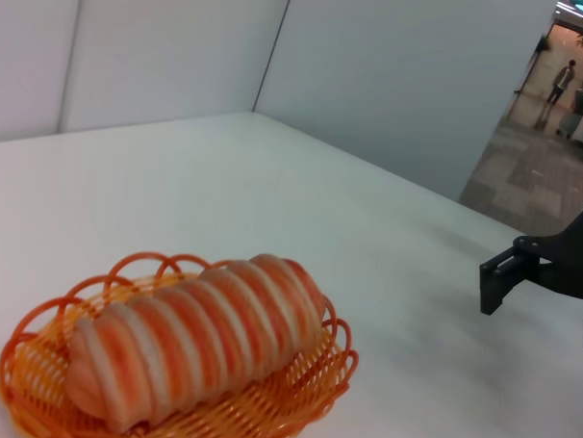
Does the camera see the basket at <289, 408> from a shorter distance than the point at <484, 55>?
Yes

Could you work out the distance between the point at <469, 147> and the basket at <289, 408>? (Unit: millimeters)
Close to 637 mm.

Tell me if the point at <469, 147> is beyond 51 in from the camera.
No

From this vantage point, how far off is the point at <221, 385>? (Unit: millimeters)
Close to 270 mm.

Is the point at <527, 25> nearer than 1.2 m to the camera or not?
Yes

